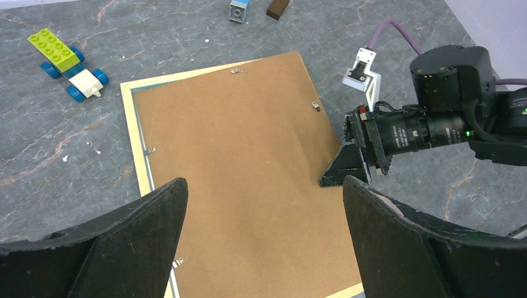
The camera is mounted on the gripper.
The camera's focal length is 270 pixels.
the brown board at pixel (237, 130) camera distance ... 17.8 in
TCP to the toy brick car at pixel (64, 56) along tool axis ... 11.3 in
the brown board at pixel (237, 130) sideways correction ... 1.9 in left
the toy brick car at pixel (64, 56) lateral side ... left
